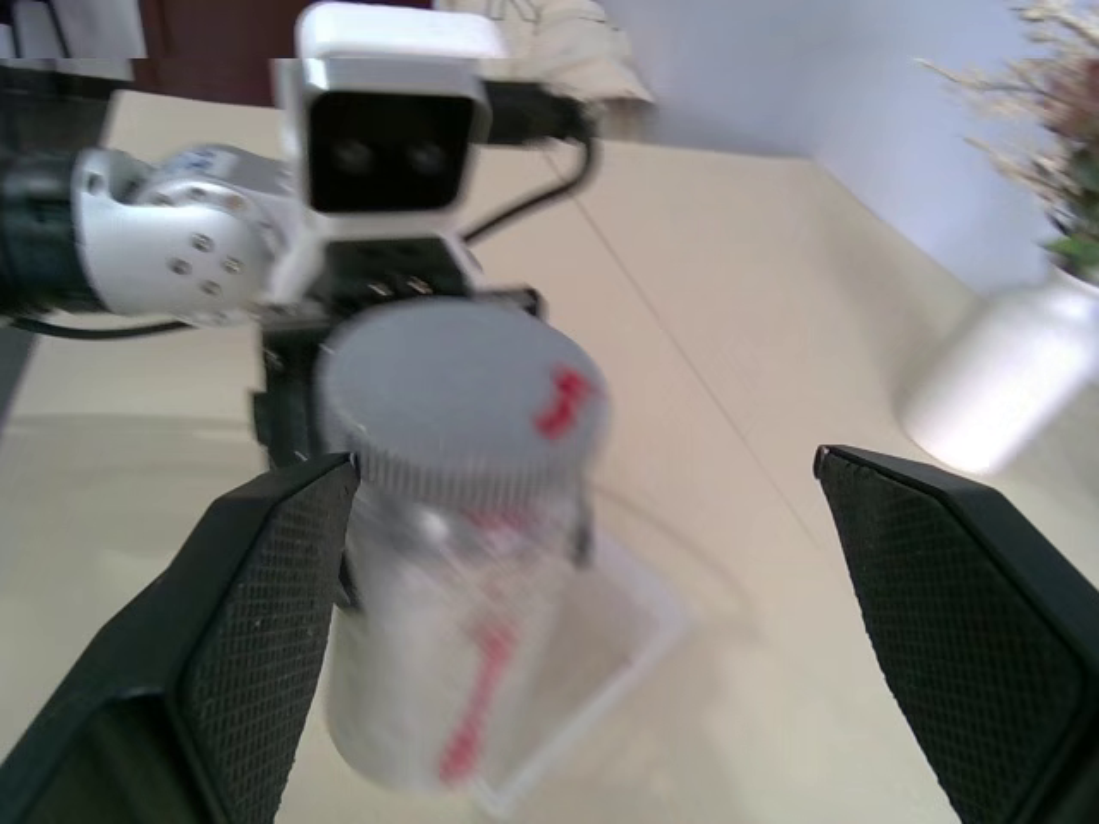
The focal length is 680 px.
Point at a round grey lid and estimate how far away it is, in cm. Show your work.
Position in the image: (467, 407)
Endpoints: (320, 403), (605, 403)
Span in the image = 605 - 320 = 285 px
Actual span ~ 4.8 cm
Distance from the camera = focal length * actual span / span in the image = 680 * 4.8 / 285 = 11.5 cm
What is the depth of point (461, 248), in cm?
19.1
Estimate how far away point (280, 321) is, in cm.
16.5
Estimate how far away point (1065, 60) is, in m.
0.316
